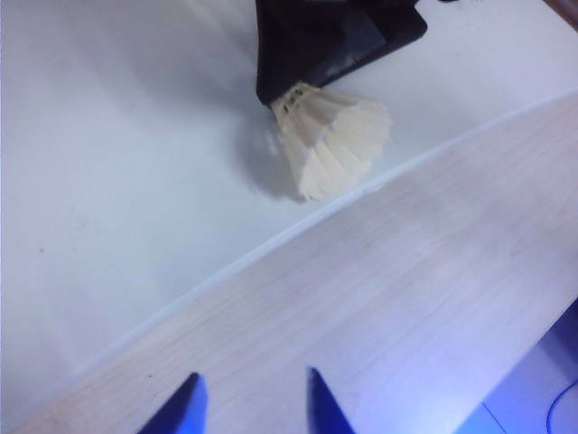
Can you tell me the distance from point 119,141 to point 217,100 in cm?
6.4

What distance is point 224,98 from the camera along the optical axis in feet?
0.85

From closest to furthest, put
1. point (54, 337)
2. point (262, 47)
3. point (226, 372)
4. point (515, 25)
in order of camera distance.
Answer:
point (54, 337) < point (262, 47) < point (226, 372) < point (515, 25)

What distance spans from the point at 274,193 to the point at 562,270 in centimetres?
25.9

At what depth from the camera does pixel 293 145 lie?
0.787 feet

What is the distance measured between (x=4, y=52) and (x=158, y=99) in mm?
90

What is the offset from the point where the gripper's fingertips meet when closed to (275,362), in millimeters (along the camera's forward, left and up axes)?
(161, 4, -52)

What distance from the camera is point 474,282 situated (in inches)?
12.40

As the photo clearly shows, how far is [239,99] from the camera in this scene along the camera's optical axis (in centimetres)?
26.2

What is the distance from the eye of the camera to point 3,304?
18.3 centimetres

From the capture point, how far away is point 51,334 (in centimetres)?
18.3

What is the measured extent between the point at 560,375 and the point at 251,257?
1234 millimetres

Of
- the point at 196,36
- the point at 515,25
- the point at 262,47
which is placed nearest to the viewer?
the point at 262,47

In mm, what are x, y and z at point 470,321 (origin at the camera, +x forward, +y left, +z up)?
(301, -127, -75)

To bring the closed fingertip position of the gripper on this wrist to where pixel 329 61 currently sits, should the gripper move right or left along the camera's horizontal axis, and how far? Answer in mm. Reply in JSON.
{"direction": "right", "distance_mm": 27}

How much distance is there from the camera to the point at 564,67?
0.36 m

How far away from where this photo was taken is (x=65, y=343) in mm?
183

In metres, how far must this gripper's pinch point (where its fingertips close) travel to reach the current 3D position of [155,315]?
0.12

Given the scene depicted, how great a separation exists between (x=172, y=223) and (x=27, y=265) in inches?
2.67

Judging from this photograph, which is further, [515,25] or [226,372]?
[515,25]

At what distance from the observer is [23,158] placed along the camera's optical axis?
0.21 meters

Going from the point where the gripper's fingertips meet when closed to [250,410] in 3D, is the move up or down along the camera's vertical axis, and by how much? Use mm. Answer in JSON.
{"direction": "down", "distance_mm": 75}

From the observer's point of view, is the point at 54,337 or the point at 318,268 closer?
the point at 54,337

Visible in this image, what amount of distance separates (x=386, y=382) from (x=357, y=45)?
0.676ft

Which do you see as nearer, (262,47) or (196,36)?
(262,47)

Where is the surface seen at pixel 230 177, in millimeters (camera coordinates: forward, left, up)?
(237, 38, 23)

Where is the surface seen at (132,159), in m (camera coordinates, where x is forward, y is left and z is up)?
(0.227, 0.091, 0.032)
